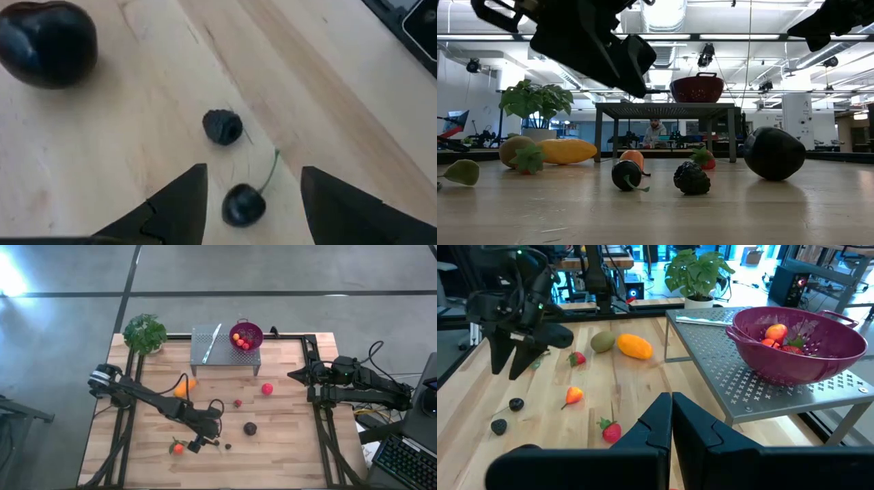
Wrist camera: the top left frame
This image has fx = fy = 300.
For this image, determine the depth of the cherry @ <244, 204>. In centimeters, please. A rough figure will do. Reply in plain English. The range from the camera to the cherry @ <244, 204> is 16 centimeters.
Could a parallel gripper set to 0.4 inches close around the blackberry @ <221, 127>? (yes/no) No
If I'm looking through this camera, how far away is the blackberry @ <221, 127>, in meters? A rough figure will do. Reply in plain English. The blackberry @ <221, 127> appears at a camera distance of 0.18 meters.
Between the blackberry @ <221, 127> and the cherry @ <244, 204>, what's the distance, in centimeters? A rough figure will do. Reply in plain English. The straight-line distance between the blackberry @ <221, 127> and the cherry @ <244, 204> is 5 centimeters.
